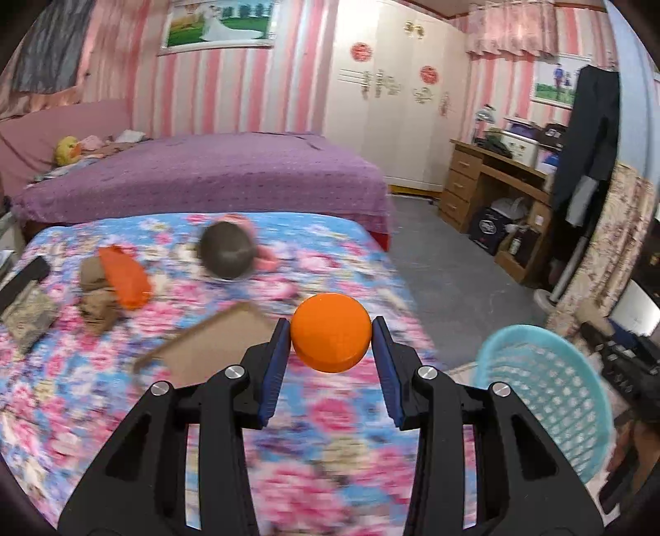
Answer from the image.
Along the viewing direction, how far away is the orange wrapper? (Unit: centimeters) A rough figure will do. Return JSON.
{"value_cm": 24}
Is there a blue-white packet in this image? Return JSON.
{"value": false}
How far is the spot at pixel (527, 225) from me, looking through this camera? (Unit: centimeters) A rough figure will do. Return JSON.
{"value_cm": 131}
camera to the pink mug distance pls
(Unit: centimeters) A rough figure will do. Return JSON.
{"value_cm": 32}
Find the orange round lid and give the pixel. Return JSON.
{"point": [331, 338]}
